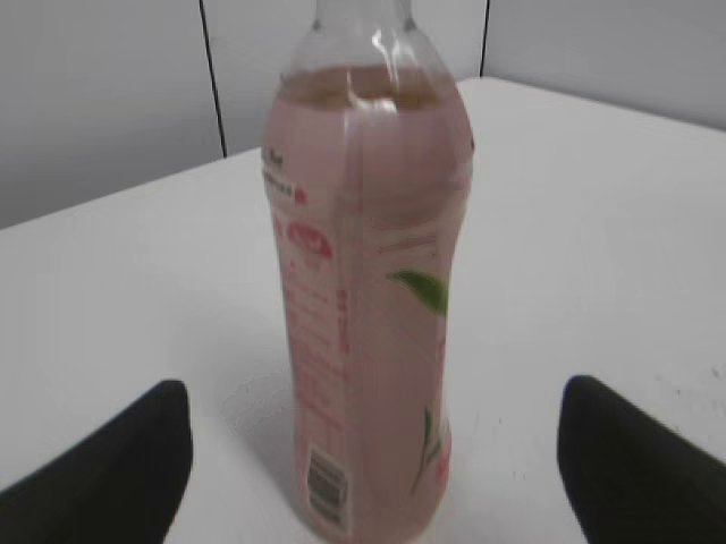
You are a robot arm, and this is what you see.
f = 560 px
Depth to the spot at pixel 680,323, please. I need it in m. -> 0.32
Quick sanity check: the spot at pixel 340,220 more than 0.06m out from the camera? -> yes
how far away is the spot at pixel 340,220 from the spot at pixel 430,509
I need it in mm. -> 130
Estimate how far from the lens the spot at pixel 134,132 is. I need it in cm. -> 54
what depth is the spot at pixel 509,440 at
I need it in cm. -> 25
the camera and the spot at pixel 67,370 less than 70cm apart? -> yes
